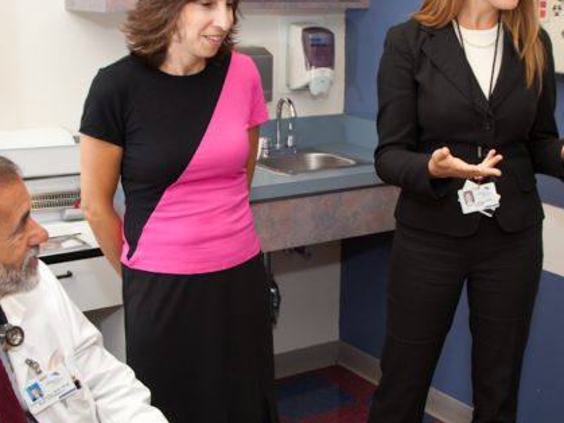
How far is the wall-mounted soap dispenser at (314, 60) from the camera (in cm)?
375.2
